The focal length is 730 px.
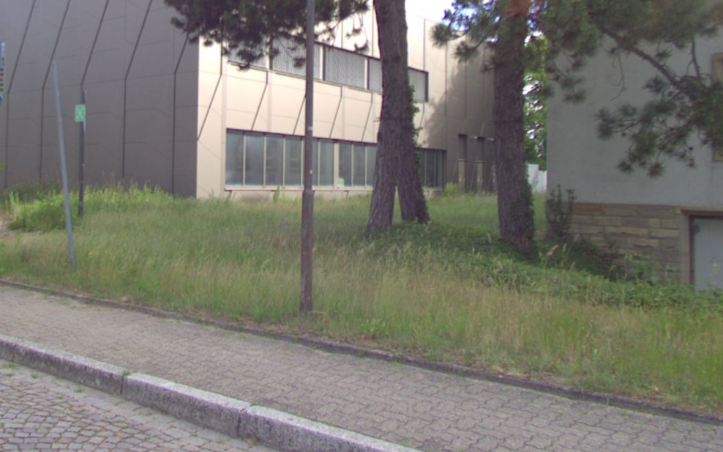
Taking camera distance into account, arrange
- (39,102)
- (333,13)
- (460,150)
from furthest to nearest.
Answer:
(460,150)
(39,102)
(333,13)

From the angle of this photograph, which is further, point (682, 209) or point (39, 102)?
point (39, 102)

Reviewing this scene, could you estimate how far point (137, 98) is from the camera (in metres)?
26.4

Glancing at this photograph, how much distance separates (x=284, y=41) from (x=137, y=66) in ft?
55.2

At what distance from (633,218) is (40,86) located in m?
23.7

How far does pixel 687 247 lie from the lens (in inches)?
693

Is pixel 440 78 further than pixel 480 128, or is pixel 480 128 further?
pixel 480 128

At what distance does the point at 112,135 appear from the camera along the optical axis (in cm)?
2715

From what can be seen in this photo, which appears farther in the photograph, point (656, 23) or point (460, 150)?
point (460, 150)

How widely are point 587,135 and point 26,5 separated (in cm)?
2457

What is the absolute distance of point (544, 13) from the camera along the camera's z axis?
900cm

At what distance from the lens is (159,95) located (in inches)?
1011

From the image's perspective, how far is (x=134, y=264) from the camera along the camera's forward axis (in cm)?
900

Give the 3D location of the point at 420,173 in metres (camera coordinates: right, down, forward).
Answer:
(1.32, -1.20, 17.62)

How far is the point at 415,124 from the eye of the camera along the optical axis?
17683mm

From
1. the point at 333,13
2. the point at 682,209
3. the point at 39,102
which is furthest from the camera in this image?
the point at 39,102

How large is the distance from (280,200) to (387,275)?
18.9 meters

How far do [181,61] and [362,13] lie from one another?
54.5 feet

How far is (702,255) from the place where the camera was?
17.8 meters

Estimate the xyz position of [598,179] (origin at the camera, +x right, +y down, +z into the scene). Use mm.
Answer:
(5405, -1114, 18345)

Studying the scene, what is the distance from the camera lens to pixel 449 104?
42.4 meters

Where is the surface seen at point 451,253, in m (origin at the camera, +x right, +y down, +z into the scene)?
(1.34, 0.39, 11.85)

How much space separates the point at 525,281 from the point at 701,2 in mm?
3678
